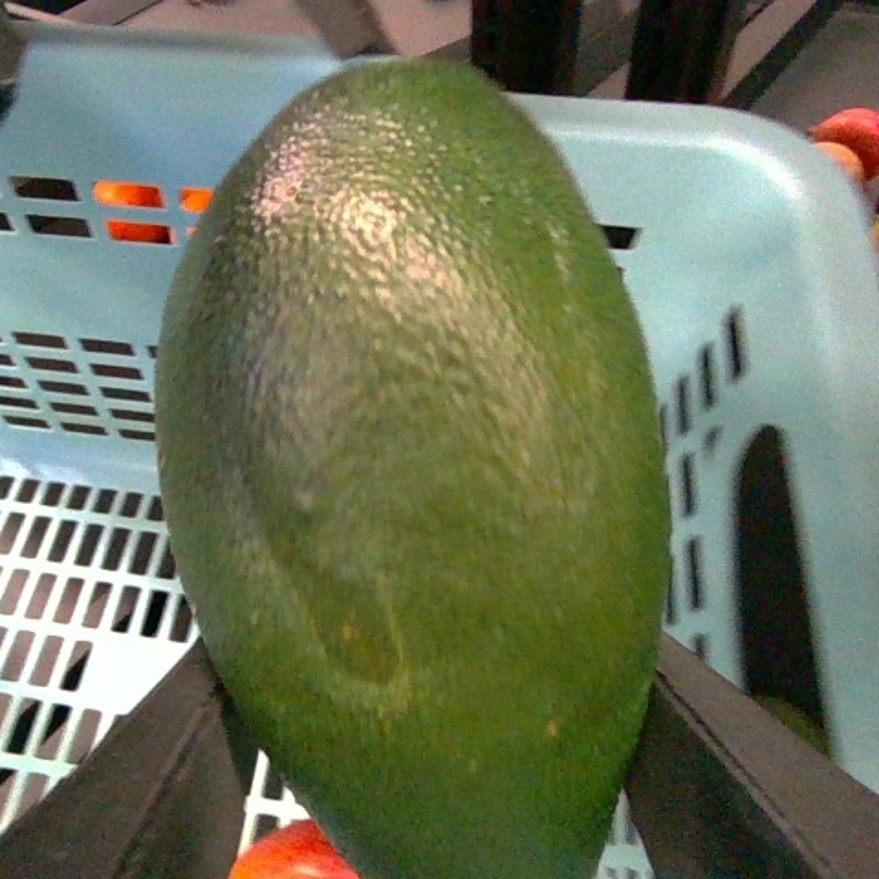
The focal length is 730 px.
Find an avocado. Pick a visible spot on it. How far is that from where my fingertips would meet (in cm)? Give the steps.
Where the fingertips would meet: at (411, 612), depth ≈ 10.0 cm
Avocado: at (407, 477), depth ≈ 6.5 cm
Ahead = object depth − fingertip depth = 6.5 − 10.0 = -3.5 cm
Right of the fingertips ≈ -0.3 cm
Down from the fingertips ≈ -2.0 cm
Distance = √(ahead² + right² + down²) = √((-3.5)² + (-0.3)² + (-2.0)²) = 4.0 cm
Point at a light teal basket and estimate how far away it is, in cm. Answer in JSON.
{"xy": [846, 368], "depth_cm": 15.8}
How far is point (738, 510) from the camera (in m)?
0.183
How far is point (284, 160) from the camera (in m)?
0.071
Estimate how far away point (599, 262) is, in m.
0.073
